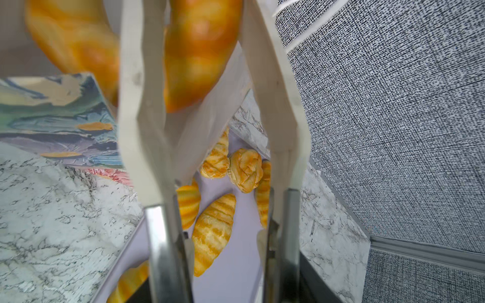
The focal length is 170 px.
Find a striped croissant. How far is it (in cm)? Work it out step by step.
Position in the image: (213, 228)
Endpoints: (193, 230), (229, 239)
Apparent size = sqrt((229 - 193)^2 + (239 - 230)^2) = 37 px
Actual size ≈ 6.6 cm
Depth = focal length * actual size / apparent size = 170 * 6.6 / 37 = 30.3 cm
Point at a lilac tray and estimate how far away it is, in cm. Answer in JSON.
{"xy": [228, 282], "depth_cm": 33.1}
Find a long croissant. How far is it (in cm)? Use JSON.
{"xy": [261, 193], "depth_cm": 38.4}
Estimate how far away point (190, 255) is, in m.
0.091
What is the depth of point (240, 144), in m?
0.413
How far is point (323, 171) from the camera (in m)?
0.584
